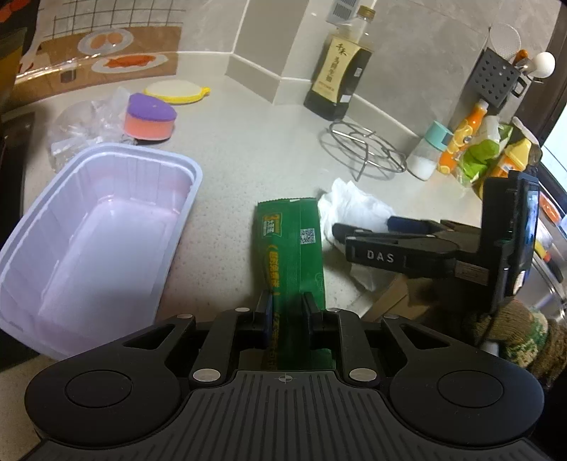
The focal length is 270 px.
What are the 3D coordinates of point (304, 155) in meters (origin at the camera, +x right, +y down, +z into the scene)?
(0.030, -0.115, 0.373)

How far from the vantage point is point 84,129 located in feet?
0.739

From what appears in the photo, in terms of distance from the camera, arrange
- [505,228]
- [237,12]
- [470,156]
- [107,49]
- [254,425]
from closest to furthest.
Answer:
1. [254,425]
2. [505,228]
3. [107,49]
4. [237,12]
5. [470,156]

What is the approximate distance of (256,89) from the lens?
0.502 metres

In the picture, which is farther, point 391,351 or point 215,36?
point 215,36

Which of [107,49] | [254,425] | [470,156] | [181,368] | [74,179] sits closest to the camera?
[254,425]

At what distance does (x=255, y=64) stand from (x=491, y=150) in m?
0.598

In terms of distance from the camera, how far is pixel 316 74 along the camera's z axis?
0.494 metres

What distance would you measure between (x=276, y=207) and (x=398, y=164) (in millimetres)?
378

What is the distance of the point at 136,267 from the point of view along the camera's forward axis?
0.580 ft

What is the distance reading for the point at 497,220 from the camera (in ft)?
0.434

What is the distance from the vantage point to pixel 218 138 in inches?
13.22

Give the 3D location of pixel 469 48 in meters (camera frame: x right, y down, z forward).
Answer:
(0.368, -0.370, 0.328)

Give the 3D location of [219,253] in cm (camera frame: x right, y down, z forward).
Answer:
(-5.4, 1.6, 21.2)

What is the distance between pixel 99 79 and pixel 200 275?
0.477 metres

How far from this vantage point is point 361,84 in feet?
1.748

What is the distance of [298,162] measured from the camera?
0.352 m

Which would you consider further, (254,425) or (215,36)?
(215,36)

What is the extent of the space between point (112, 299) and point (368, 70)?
2.091 feet

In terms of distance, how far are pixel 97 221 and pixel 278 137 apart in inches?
11.18

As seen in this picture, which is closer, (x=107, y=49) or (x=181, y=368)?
(x=181, y=368)

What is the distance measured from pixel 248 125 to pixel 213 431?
406 millimetres

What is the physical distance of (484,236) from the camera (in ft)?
0.453
